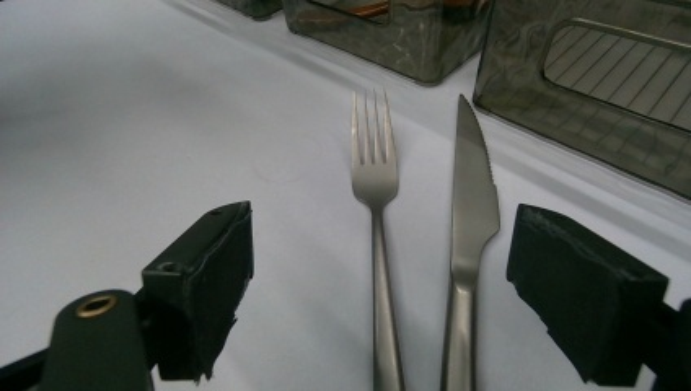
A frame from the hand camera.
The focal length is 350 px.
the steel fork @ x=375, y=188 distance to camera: 7 inches
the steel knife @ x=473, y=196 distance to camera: 7 inches
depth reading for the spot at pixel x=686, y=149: 6 inches
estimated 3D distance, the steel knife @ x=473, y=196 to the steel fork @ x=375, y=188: 2 inches
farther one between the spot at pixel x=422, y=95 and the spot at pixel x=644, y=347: the spot at pixel x=422, y=95
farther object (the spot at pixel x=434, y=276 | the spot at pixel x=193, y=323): the spot at pixel x=434, y=276
